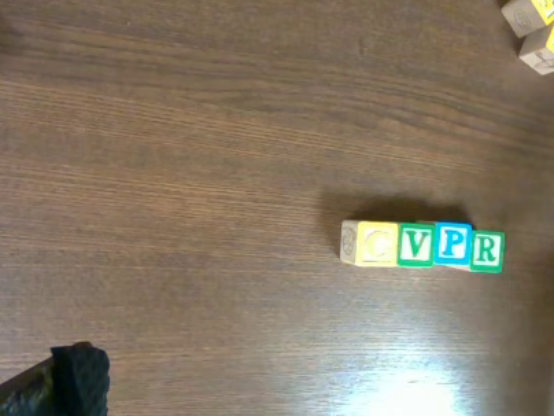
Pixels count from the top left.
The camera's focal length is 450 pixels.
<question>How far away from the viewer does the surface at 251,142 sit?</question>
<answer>around 30.6cm</answer>
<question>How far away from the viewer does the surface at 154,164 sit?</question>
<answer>around 29.3cm</answer>
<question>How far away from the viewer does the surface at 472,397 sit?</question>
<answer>around 35.0cm</answer>
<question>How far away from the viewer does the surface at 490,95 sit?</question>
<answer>around 35.2cm</answer>
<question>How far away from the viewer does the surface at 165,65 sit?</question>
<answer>around 29.3cm</answer>
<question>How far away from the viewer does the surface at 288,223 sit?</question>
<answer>around 31.3cm</answer>
